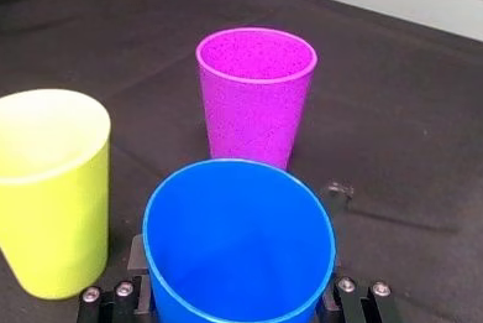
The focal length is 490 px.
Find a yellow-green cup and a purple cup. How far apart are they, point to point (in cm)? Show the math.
Yellow-green cup: pixel (29, 154), depth ≈ 22.8 cm
Purple cup: pixel (257, 69), depth ≈ 29.9 cm
Offset across the image ≈ 12.3 cm
Depth offset = 29.9 − 22.8 = 7.1 cm
Total distance = √(offset across the image² + depth offset²) = √(12.3² + 7.1²) = 14.2 cm
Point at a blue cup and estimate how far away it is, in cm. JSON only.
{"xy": [237, 234], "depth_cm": 17.9}
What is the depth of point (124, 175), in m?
0.300
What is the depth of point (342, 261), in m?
0.245
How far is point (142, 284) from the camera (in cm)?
15.7
